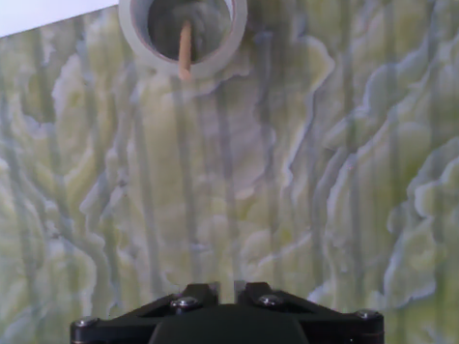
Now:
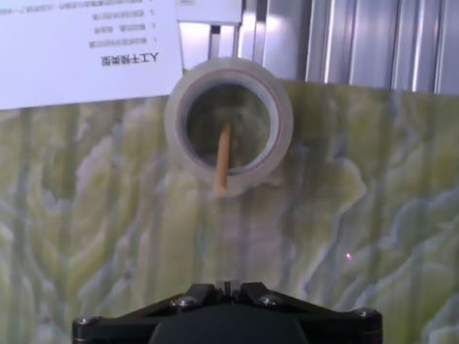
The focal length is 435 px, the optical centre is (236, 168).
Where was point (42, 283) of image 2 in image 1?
[44, 204]
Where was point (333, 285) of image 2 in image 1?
[316, 161]
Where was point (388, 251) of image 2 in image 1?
[364, 120]
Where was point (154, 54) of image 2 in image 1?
out of view
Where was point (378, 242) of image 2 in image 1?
[352, 112]
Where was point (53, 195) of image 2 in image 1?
[35, 120]
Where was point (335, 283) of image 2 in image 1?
[317, 159]
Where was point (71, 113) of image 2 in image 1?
[34, 38]
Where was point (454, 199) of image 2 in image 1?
[421, 58]
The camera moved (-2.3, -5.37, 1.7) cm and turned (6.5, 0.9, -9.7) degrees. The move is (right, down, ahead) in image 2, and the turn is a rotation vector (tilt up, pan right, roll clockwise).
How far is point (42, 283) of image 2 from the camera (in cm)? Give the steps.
Same point in image 1: (44, 204)
Lens distortion: small
Corrected for the turn = (44, 204) rotated by (-6.5, -0.9, 9.7) degrees = (26, 220)
Disparity in y = 220 - 283 = -63 px
Pixels from centre = 220 - 168 = 52 px
Depth = (focal length * move down - pixels from centre * move ahead) / disparity = (435 * (-5.37) - 52 * 1.7) / (-63) = (-2335.95 - 88.4) / (-63) = -2424.35 / (-63) = 38.5 cm
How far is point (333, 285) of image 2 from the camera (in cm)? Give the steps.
Same point in image 1: (316, 161)
Lens distortion: small
Corrected for the turn = (316, 161) rotated by (-6.5, -0.9, 9.7) degrees = (305, 223)
Disparity in y = 223 - 285 = -62 px
Pixels from centre = 223 - 168 = 55 px
Depth = (focal length * move down - pixels from centre * move ahead) / disparity = (435 * (-5.37) - 55 * 1.7) / (-62) = (-2335.95 - 93.5) / (-62) = -2429.45 / (-62) = 39.2 cm
